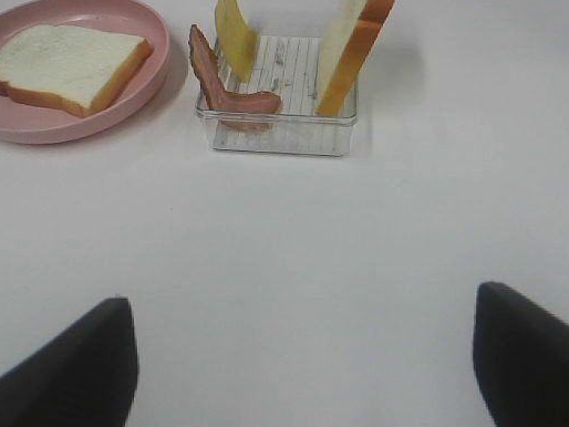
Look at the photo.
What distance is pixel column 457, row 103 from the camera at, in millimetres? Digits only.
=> 512
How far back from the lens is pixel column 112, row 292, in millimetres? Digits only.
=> 402
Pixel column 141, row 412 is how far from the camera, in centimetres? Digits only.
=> 35.1
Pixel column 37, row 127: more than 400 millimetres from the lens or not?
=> Yes
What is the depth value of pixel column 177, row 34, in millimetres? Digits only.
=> 587
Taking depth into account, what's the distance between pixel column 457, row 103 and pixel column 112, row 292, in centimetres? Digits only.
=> 34.5
